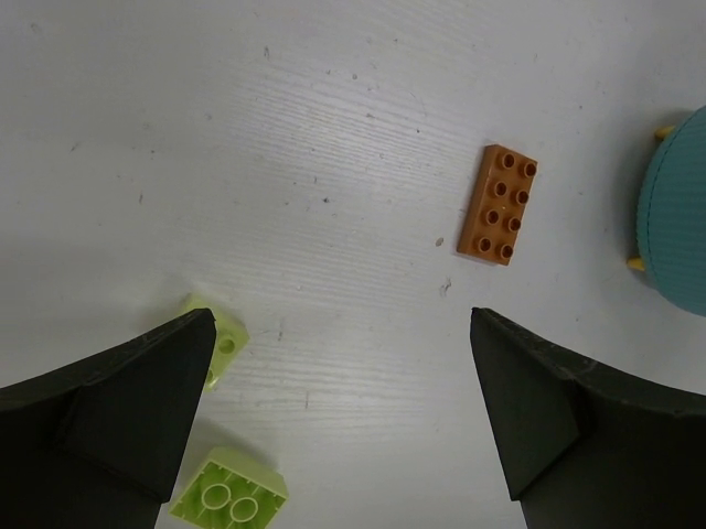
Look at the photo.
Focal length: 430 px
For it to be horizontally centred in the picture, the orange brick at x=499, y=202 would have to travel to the left.
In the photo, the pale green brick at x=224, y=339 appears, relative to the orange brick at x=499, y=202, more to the left.
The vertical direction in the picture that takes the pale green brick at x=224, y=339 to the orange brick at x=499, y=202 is up.
